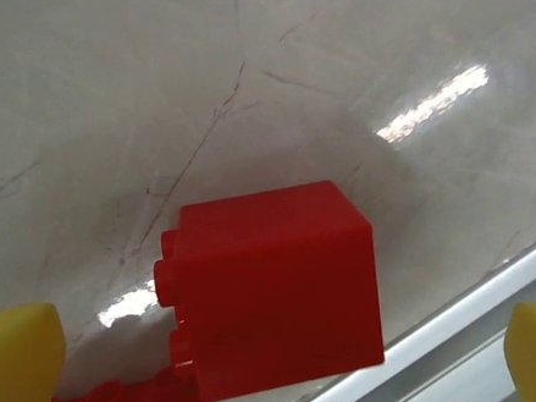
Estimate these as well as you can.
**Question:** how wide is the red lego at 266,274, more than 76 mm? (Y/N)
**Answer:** N

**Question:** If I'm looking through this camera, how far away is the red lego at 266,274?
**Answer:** about 9.0 cm

